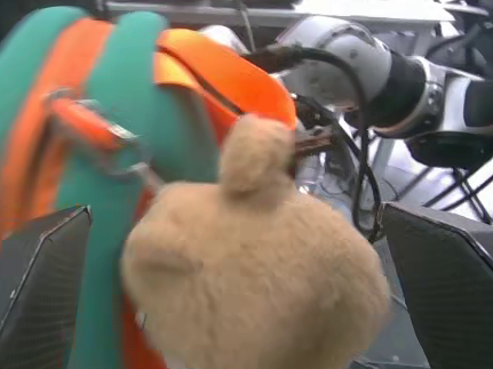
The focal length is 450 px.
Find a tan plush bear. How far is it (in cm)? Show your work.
Position in the image: (257, 290)
Edge pixels: (149, 344), (338, 214)
Apparent size = √((338 − 149)² + (344 − 214)²) = 229 px
Actual size ≈ 6.6 cm
Depth = focal length × actual size / apparent size = 450 × 6.6 / 229 = 13.0 cm
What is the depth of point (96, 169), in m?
0.148
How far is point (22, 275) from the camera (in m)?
0.067
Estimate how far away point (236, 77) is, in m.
0.201
